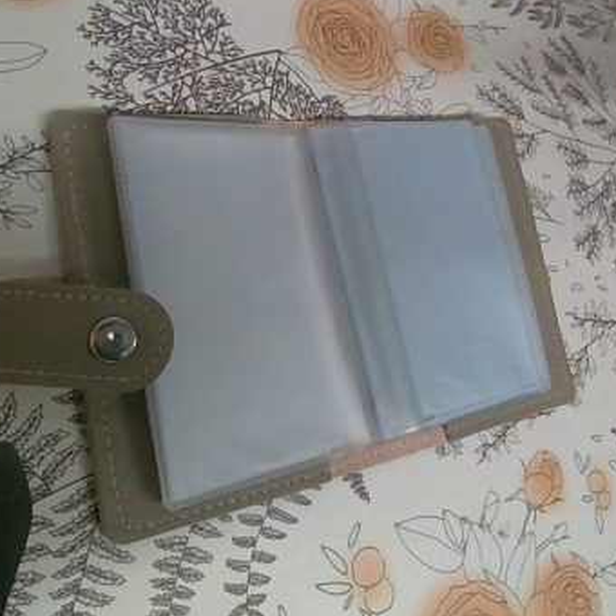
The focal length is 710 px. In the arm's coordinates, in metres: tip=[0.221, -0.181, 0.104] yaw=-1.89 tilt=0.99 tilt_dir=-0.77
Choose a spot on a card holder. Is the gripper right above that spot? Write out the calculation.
Card holder: pixel (31, 310)
Going straight down, the gripper lands at: (166, 492)
Error right in the picture ≈ -0.035 m
Error up in the picture ≈ 0.035 m
Picture right, in the arm's axes = (cos(yaw), sin(yaw)) = (cos(-1.89), sin(-1.89)) = (-0.314, -0.949)
Picture up, in the arm's axes = (-sin(yaw), cos(yaw)) = (0.949, -0.314)
Move = error right × picture right + error up × picture up = -0.035 × (-0.314, -0.949) + 0.035 × (0.949, -0.314) = (0.044, 0.022) m
Goal = tip + move = (0.221, -0.181) + (0.044, 0.022) = (0.265, -0.159) m
Length of the move = √(0.044² + 0.022²) = 0.049 m
Lined up (within 0.02 m)? 0.049 ≥ 0.02, so no
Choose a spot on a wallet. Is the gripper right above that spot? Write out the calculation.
Wallet: pixel (298, 305)
Going straight down, the gripper lands at: (166, 492)
Error right in the picture ≈ 0.034 m
Error up in the picture ≈ 0.049 m
Picture right, in the arm's axes = (cos(yaw), sin(yaw)) = (cos(-1.89), sin(-1.89)) = (-0.314, -0.949)
Picture up, in the arm's axes = (-sin(yaw), cos(yaw)) = (0.949, -0.314)
Move = error right × picture right + error up × picture up = 0.034 × (-0.314, -0.949) + 0.049 × (0.949, -0.314) = (0.036, -0.048) m
Goal = tip + move = (0.221, -0.181) + (0.036, -0.048) = (0.257, -0.229) m
Length of the move = √(0.036² + (-0.048)²) = 0.060 m
Lined up (within 0.02 m)? 0.060 ≥ 0.02, so no
